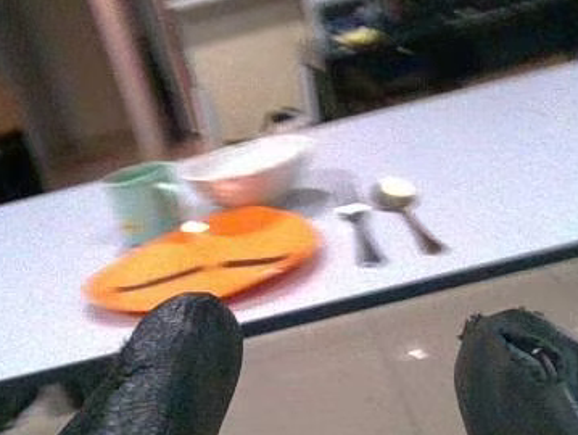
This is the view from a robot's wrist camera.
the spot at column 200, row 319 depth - 9 centimetres
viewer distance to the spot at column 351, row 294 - 52 centimetres
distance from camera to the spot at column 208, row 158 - 80 centimetres
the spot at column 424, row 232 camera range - 59 centimetres
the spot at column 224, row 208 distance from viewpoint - 74 centimetres
